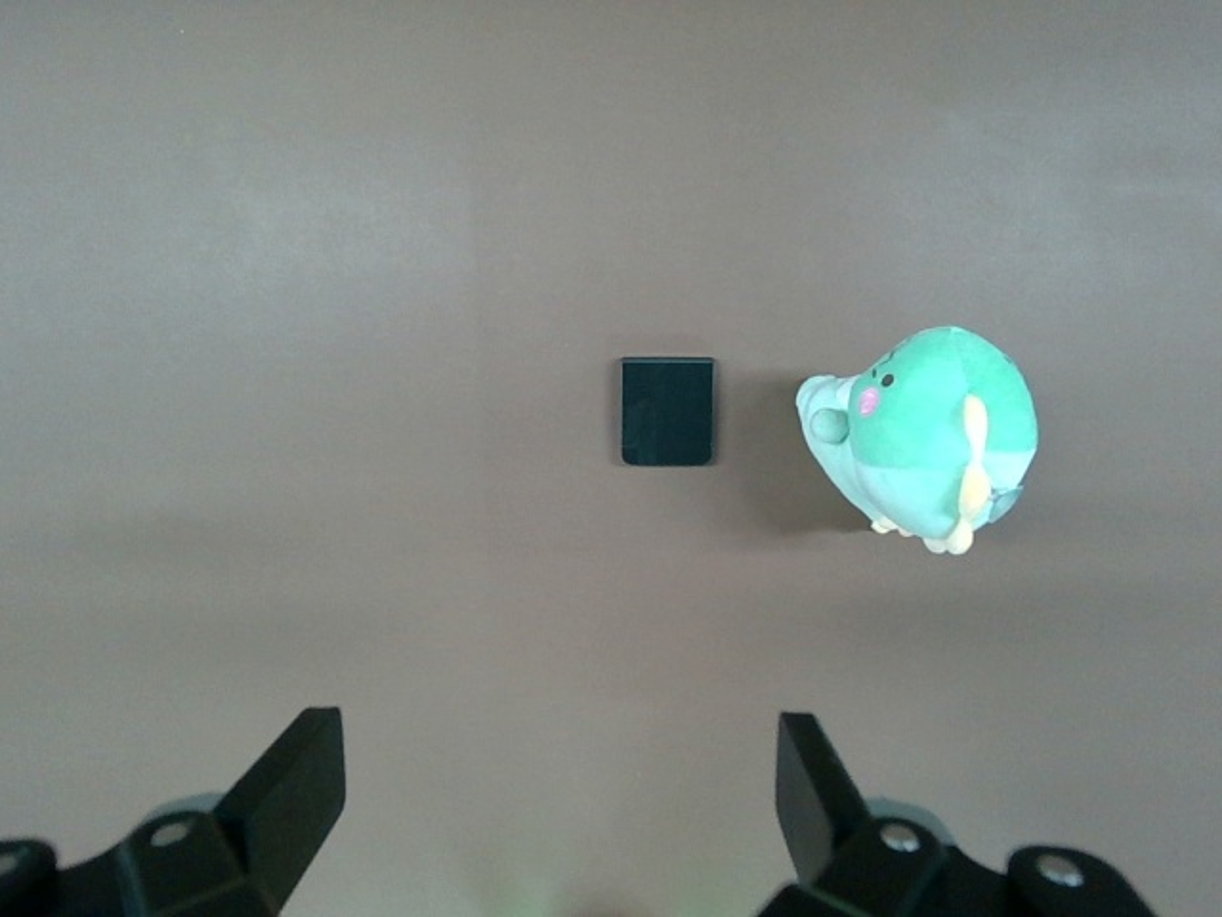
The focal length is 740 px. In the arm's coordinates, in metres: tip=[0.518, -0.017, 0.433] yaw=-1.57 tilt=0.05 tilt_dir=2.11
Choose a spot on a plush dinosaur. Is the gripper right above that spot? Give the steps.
Plush dinosaur: pixel (927, 438)
Where the gripper would land: (621, 458)
Error right in the picture ≈ 0.176 m
Error up in the picture ≈ 0.035 m
Picture right, in the arm's axes = (cos(yaw), sin(yaw)) = (cos(-1.57), sin(-1.57)) = (0.001, -1.000)
Picture up, in the arm's axes = (-sin(yaw), cos(yaw)) = (1.000, 0.001)
Move = error right · picture right + error up · picture up = 0.176 · (0.001, -1.000) + 0.035 · (1.000, 0.001) = (0.035, -0.176) m
Target = tip + move = (0.518, -0.017) + (0.035, -0.176) = (0.553, -0.193) m
Distance to move = √(0.035² + (-0.176)²) = 0.179 m
Lined up (within 0.02 m)? 0.179 ≥ 0.02, so no
